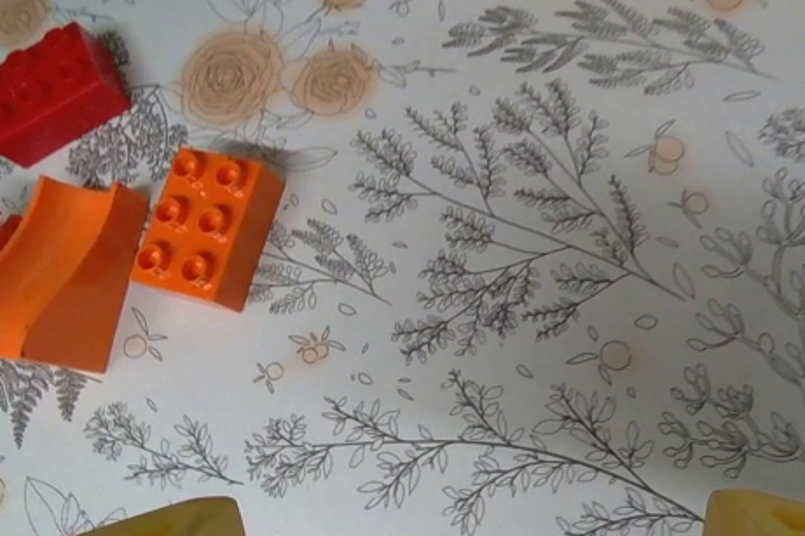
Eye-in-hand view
The orange brick at (219, 205) has a depth from the camera of 22.0 centimetres.
A grasp on the orange brick at (219, 205) requires a jaw opening of about 3.6 centimetres.
From where the picture was taken, the red lego at (55, 88) is about 24.3 centimetres away.
